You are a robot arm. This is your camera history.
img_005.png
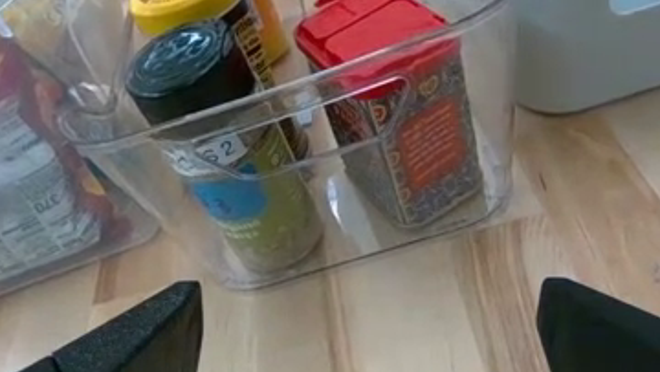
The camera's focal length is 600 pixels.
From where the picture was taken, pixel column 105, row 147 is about 207 mm away.
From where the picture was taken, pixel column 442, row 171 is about 241 mm away.
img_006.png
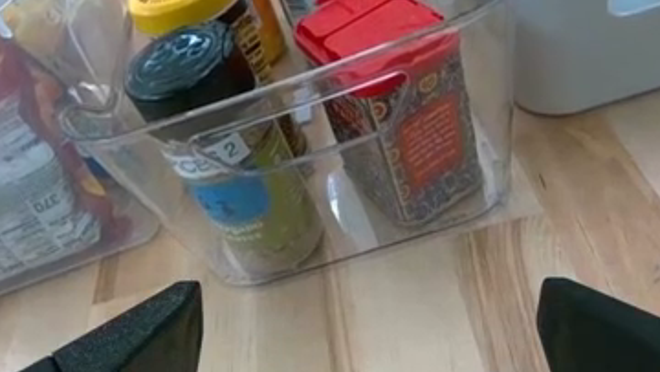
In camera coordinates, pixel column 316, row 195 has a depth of 230 mm.
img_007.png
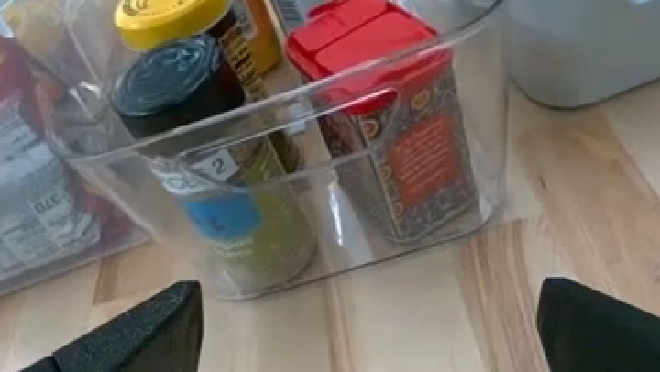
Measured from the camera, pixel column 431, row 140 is 219 mm away.
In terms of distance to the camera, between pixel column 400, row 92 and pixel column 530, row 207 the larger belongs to pixel column 530, row 207.
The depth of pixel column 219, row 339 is 254 mm.
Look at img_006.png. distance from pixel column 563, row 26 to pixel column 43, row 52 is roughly 208 mm
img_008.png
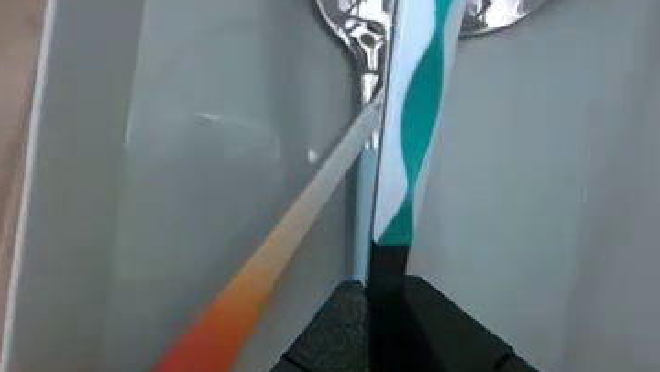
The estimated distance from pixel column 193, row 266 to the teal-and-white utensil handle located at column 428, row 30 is 78 mm.
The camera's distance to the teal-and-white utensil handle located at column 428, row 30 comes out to 90 mm.
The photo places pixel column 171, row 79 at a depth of 137 mm.
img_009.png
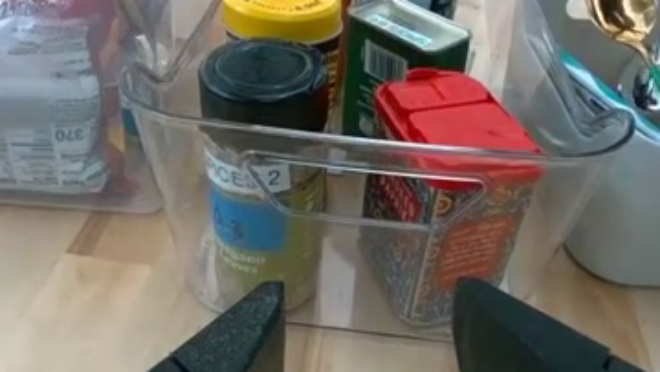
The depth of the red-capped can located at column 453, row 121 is 217 mm.
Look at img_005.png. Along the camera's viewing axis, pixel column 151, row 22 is 247 mm out.
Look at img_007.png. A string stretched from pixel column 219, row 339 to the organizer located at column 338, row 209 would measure 79 mm.
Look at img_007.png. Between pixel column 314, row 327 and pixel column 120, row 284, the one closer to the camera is pixel column 314, row 327.
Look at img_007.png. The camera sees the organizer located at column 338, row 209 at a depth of 237 mm.
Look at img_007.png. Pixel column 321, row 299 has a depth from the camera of 252 mm.
